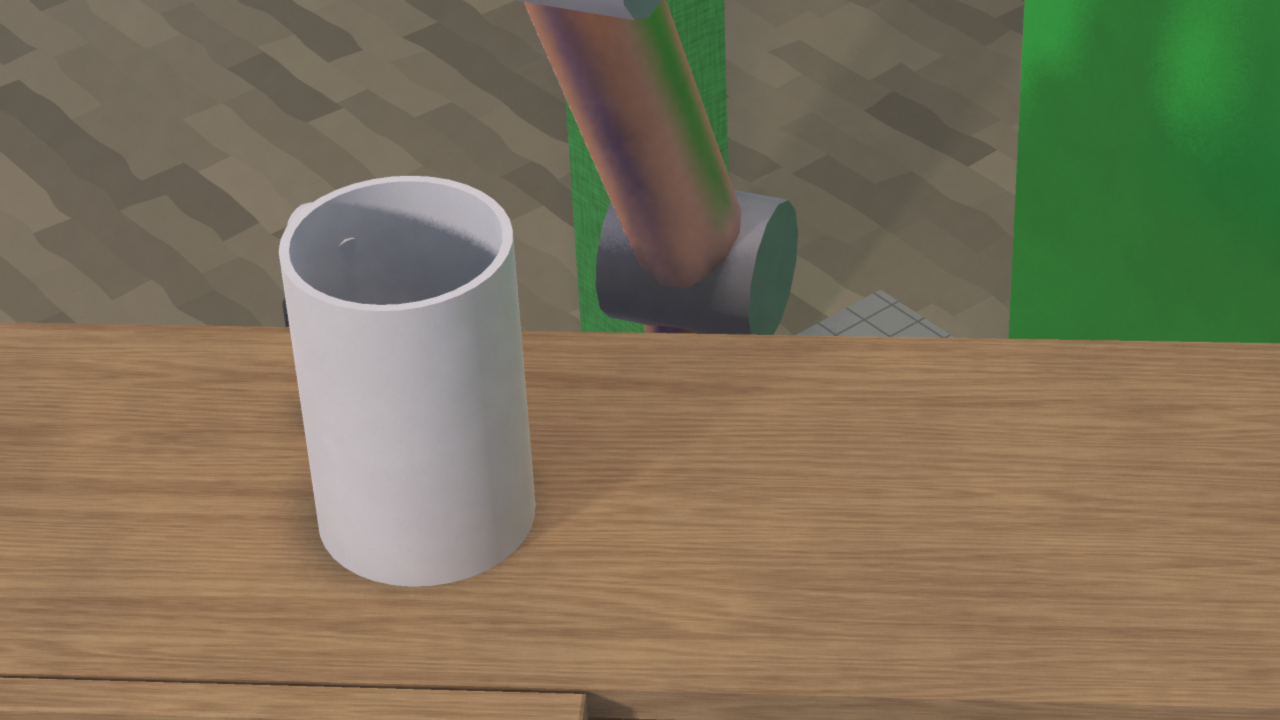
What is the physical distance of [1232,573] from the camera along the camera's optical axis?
0.877 m

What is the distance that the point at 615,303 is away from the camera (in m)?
1.137

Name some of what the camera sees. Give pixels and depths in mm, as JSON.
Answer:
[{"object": "mug", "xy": [411, 377], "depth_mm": 837}]

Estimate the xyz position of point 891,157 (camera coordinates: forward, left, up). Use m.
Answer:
(2.926, -0.259, 0.209)

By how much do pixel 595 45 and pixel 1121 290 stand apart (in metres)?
0.509

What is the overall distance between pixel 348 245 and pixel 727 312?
0.868 ft

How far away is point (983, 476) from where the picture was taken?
918 millimetres

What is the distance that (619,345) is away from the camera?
98.2 centimetres

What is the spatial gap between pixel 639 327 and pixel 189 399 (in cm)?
150.8

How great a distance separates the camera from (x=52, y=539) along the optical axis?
912mm

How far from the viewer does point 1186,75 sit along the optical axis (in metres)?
1.296

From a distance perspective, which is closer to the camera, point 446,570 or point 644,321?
point 446,570

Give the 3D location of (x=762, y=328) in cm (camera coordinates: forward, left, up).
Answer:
(113.4, -4.9, 1.3)

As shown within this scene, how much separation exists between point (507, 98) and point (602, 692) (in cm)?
223.5

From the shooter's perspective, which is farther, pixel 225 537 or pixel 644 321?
pixel 644 321

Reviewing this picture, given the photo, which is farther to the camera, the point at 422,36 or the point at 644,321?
the point at 422,36

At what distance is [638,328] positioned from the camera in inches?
97.20

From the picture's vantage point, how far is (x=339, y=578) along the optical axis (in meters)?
0.892
